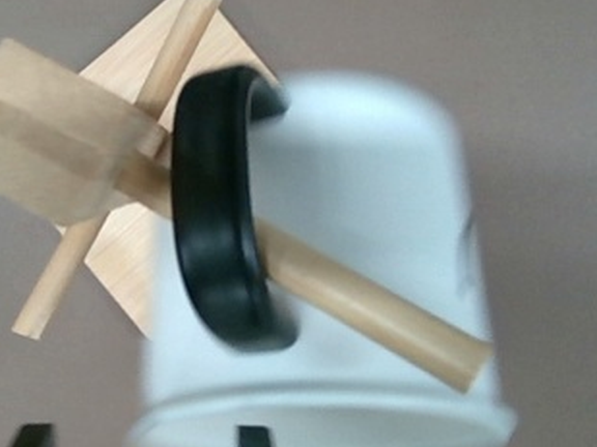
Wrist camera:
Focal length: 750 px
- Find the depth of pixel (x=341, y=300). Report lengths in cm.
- 13.8 cm
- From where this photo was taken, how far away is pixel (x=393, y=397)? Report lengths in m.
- 0.159 m
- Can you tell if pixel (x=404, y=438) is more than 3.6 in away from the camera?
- Yes
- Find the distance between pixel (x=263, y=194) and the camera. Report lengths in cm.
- 15.8 cm
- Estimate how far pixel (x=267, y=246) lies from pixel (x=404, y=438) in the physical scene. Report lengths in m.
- 0.065 m
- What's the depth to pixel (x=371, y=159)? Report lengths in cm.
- 17.1 cm
